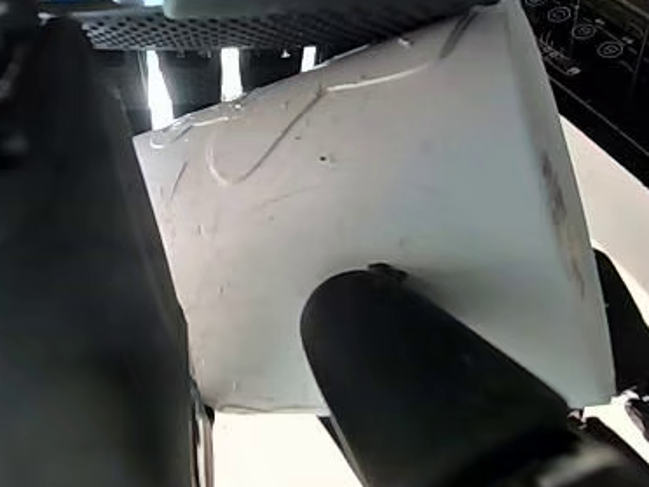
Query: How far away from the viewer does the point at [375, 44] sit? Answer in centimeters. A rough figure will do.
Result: 8
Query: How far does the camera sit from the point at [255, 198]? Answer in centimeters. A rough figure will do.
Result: 10
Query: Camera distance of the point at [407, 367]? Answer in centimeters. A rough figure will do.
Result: 7
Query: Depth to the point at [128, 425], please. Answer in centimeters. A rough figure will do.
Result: 6
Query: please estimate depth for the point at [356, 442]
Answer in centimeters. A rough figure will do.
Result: 7
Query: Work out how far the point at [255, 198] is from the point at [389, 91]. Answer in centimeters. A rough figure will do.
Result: 3
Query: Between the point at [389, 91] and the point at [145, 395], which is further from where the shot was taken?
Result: point at [389, 91]
